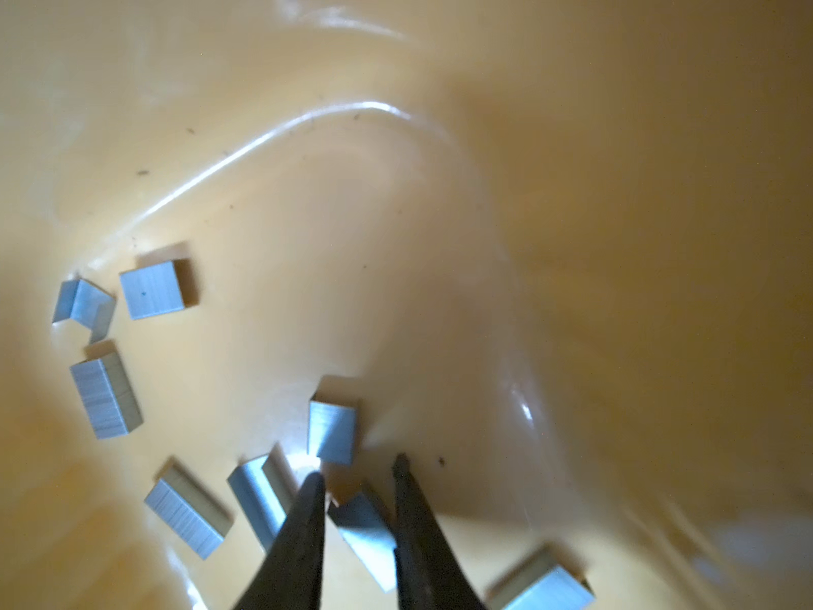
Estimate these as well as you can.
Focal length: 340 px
[request] In the camera image, which one lacks the other on its right side: the strip seen at (361, 527) or the staples seen at (107, 395)?
[reply] the strip
[request] Turn this picture through a full turn: is the staples seen at (107, 395) then on the left or right of it?
[reply] left
